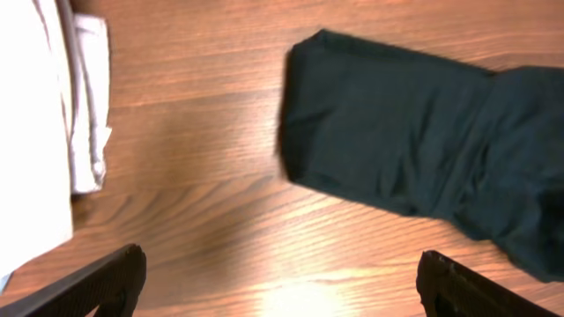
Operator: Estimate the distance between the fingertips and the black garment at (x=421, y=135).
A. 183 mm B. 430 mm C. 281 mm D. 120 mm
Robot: C
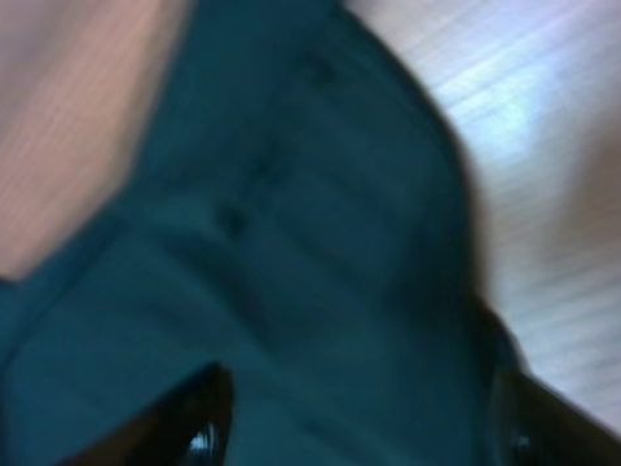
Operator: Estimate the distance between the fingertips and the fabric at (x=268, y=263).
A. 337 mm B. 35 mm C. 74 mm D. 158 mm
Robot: D
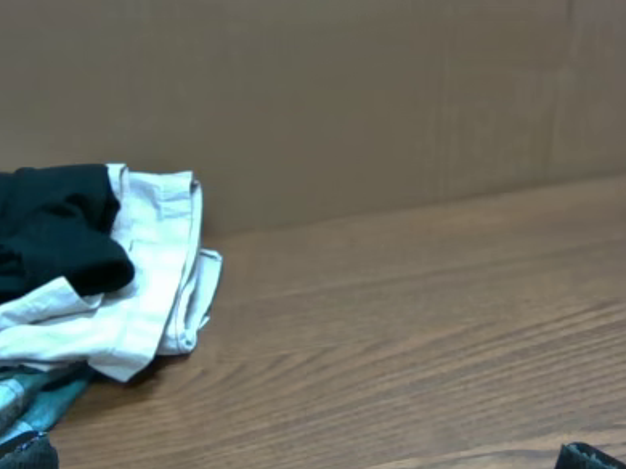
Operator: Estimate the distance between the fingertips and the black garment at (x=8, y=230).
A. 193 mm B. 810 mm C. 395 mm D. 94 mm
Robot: C
